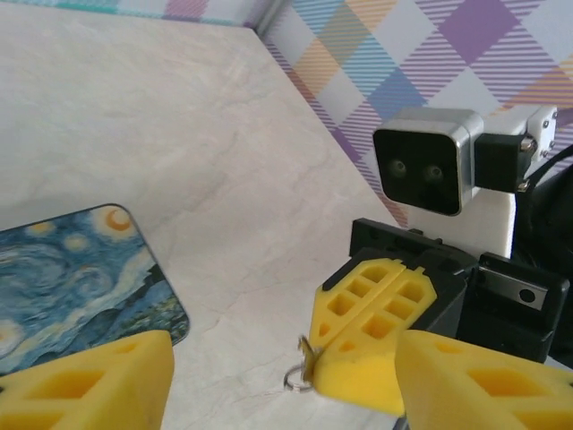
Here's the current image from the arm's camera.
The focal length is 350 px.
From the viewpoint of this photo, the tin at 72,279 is 9.8 in away.
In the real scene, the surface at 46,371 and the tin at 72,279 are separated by 8.2 in, point to point.
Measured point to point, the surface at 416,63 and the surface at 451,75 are 2.7 in apart.
